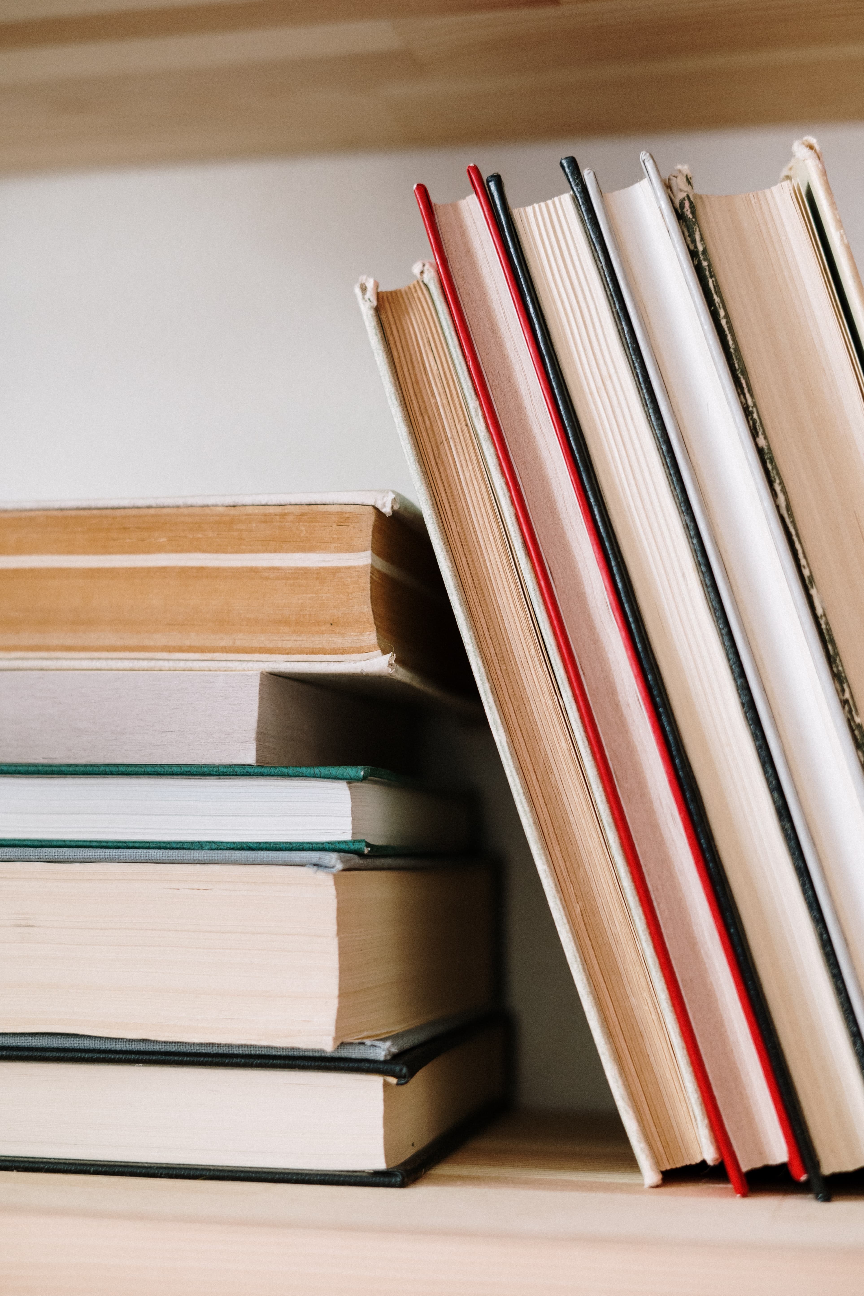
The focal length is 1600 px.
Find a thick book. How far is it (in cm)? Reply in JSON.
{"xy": [661, 560], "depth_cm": 32.8}
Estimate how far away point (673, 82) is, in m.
0.432
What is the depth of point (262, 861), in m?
0.329
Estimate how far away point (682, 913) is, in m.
0.323
